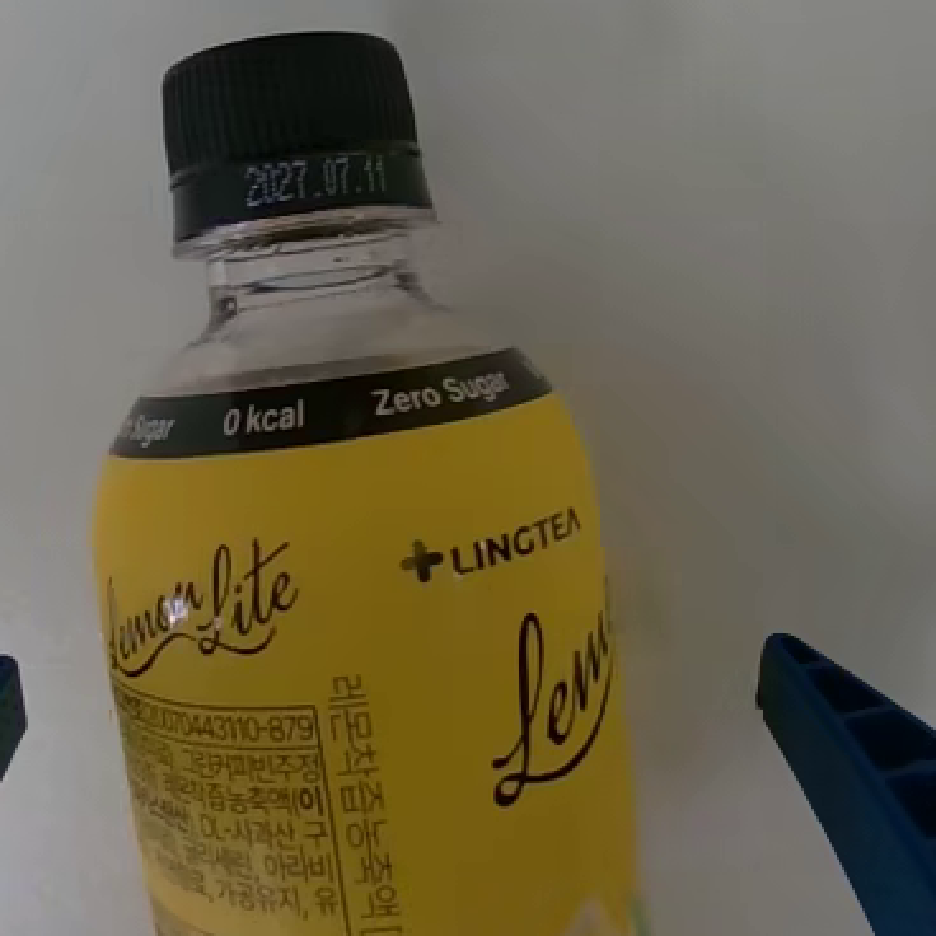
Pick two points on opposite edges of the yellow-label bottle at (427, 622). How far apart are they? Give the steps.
Real size ≈ 5.8 cm
Opposite edges: (107, 663), (609, 599)
Apparent size = √((609 − 107)² + (663 − 599)²) = 506 px
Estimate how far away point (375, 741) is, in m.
0.098
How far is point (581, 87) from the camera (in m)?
0.148
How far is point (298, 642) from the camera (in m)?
0.098
